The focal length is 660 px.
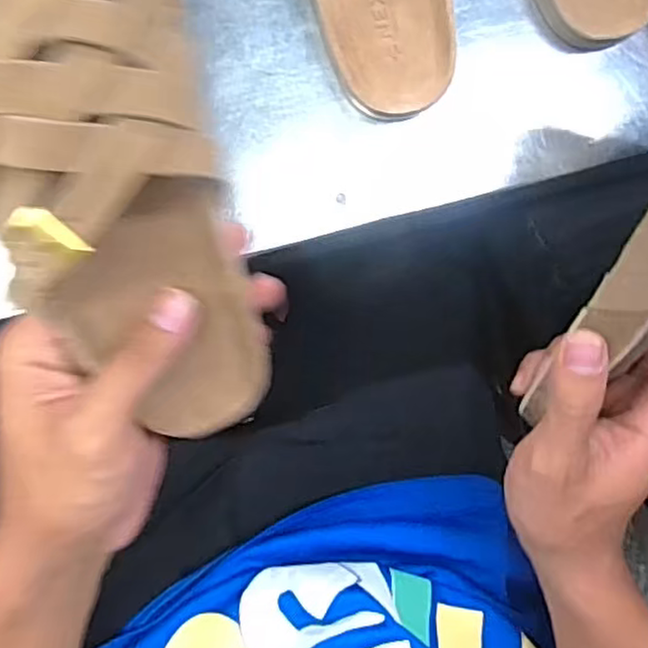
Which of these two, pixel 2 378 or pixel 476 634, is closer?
pixel 2 378

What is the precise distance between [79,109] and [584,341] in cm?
21.8

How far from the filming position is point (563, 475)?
302mm

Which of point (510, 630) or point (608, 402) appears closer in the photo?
point (608, 402)

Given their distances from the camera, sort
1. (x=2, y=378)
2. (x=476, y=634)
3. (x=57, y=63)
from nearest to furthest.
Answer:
1. (x=57, y=63)
2. (x=2, y=378)
3. (x=476, y=634)

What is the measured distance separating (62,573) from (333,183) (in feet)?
0.739

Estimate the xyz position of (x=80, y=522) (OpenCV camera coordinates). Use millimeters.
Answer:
(-95, 75, 278)

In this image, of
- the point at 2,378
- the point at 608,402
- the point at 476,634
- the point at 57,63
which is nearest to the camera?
the point at 57,63

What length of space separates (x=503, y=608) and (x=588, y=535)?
0.324 ft

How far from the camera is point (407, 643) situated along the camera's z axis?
332mm

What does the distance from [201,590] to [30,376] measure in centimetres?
17.0

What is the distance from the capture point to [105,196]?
21.3cm

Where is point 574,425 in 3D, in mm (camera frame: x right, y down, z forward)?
(111, 42, 293)

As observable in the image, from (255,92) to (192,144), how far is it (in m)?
0.143

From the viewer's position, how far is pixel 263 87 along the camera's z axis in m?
0.347

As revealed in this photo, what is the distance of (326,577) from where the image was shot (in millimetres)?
371

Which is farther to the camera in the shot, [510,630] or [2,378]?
[510,630]

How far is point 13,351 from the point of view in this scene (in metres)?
0.291

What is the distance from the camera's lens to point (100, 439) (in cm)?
26.5

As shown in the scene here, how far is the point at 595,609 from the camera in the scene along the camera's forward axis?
1.105 feet

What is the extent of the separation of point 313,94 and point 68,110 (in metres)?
0.179

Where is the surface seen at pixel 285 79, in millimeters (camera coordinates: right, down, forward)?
(-21, -136, 348)

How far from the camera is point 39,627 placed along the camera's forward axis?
0.316m
